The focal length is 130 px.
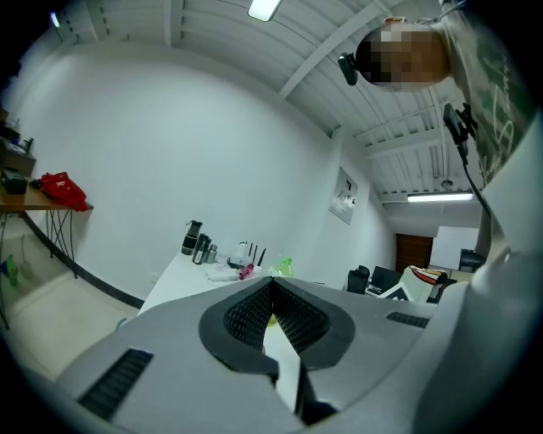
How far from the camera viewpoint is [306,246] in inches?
51.11

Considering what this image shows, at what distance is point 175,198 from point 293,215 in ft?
3.671

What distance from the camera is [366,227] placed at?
2.208 metres

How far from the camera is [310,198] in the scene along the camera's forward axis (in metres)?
1.449

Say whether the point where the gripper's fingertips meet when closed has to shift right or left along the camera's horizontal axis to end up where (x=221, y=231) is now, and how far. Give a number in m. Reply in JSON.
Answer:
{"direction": "left", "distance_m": 0.444}

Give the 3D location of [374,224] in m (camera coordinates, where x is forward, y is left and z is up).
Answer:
(2.391, -2.285, -0.190)

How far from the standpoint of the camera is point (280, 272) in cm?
45.0

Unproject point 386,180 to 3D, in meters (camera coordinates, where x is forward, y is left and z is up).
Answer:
(2.093, -2.400, 0.746)

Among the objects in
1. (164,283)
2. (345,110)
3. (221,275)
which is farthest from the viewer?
(345,110)

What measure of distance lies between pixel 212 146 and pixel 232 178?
34.2 cm

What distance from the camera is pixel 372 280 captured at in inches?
70.73

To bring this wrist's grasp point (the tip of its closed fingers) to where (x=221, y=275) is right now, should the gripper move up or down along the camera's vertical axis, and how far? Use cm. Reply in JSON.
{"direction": "down", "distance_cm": 29.6}

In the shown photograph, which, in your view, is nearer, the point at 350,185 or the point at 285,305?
the point at 285,305

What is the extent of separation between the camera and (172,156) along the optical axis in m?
0.849

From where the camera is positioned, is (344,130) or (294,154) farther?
(344,130)

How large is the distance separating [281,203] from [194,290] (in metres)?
1.037

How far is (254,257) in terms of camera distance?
3.715 feet

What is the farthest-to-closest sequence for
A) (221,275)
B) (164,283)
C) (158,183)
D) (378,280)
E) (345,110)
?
1. (378,280)
2. (345,110)
3. (158,183)
4. (221,275)
5. (164,283)

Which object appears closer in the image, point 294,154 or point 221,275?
point 221,275

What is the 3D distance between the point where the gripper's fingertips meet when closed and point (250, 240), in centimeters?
109.2

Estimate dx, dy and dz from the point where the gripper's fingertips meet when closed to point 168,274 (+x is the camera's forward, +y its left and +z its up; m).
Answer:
(0.377, 0.505, -0.230)

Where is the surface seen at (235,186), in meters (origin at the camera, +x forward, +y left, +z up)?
(1.095, 0.320, 0.256)

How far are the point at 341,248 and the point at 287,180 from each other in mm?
1058

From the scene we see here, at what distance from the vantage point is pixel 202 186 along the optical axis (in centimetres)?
97.6

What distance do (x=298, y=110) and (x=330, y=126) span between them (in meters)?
0.621

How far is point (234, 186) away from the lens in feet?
3.579

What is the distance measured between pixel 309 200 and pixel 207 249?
1.160 metres
